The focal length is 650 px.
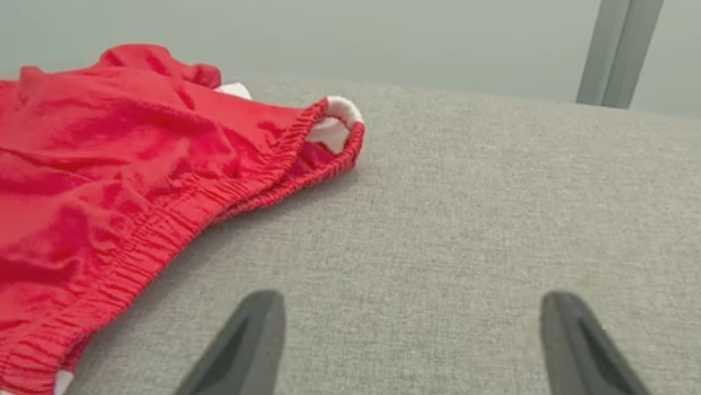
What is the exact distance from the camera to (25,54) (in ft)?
2.681

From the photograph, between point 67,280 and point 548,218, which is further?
point 548,218

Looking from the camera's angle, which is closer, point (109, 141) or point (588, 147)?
point (109, 141)

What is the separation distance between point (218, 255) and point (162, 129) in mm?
79

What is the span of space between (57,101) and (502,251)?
211 mm

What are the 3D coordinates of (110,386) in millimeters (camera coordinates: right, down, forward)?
(-79, 63, 210)

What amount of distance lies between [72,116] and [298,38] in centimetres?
49.8

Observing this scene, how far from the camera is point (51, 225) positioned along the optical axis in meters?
0.234

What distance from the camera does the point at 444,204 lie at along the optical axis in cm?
30.7

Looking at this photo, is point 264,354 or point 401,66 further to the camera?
point 401,66

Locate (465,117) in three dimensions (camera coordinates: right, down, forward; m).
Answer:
(0.073, -0.050, 0.410)

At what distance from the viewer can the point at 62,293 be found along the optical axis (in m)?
0.227

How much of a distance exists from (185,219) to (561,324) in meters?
0.186

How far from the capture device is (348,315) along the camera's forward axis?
238 millimetres

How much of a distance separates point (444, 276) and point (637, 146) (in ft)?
0.631

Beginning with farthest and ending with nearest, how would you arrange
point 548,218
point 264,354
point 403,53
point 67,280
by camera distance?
1. point 403,53
2. point 548,218
3. point 67,280
4. point 264,354

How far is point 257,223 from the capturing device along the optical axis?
0.287 meters

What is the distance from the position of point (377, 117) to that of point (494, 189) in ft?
0.348

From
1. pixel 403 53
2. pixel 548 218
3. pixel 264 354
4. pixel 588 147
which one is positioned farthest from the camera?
pixel 403 53

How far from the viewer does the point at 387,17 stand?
29.45 inches

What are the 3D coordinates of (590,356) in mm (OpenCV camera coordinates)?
(34, 22, 86)

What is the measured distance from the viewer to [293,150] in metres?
0.301

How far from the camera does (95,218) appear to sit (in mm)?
240
